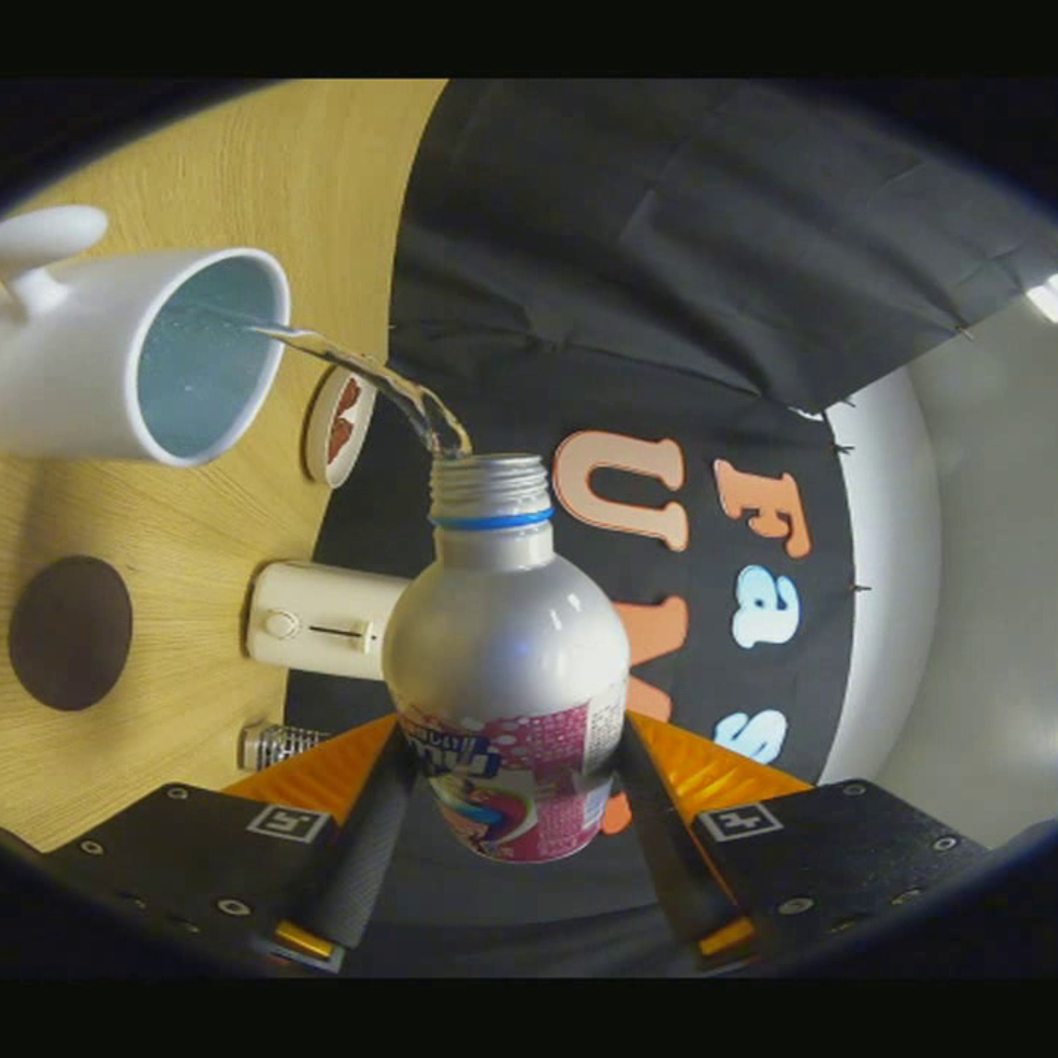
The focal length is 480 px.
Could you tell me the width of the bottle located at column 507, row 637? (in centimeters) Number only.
6.1
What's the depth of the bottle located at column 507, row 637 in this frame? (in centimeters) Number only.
10.3
